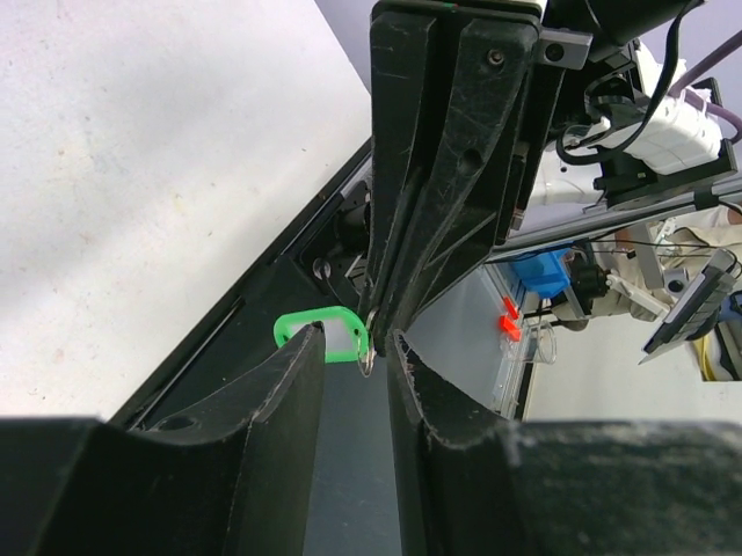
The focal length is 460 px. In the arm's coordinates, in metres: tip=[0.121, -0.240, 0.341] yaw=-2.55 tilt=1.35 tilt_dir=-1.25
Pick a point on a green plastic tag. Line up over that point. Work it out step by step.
Green plastic tag: pixel (346, 335)
Where the gripper would land: (49, 392)
Offset right in the picture: about 0.014 m
Offset up in the picture: about 0.005 m
Picture right, in the arm's axes = (cos(yaw), sin(yaw)) = (cos(-2.55), sin(-2.55)) = (-0.830, -0.558)
Picture up, in the arm's axes = (-sin(yaw), cos(yaw)) = (0.558, -0.830)
Move = offset right * picture right + offset up * picture up = 0.014 * (-0.830, -0.558) + 0.005 * (0.558, -0.830) = (-0.009, -0.012) m
Target = tip + move = (0.121, -0.240) + (-0.009, -0.012) = (0.112, -0.252) m
Distance to move = sqrt((-0.009)^2 + (-0.012)^2) = 0.015 m
Lined up to begin with (within 0.02 m)? 0.015 < 0.02, so yes
